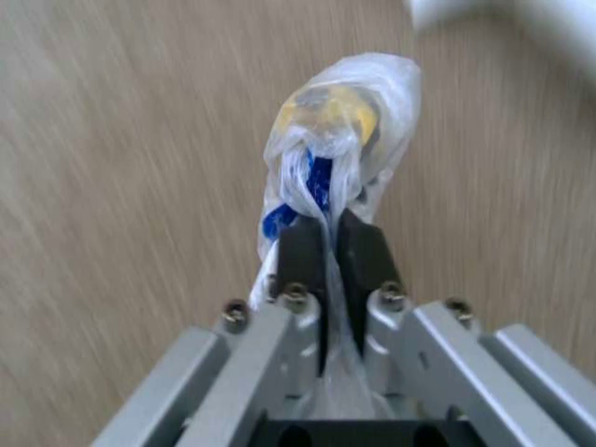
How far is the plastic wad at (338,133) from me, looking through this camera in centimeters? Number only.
13.0
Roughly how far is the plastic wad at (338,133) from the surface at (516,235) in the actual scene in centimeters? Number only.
11.5
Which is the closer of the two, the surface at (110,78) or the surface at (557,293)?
surface at (557,293)
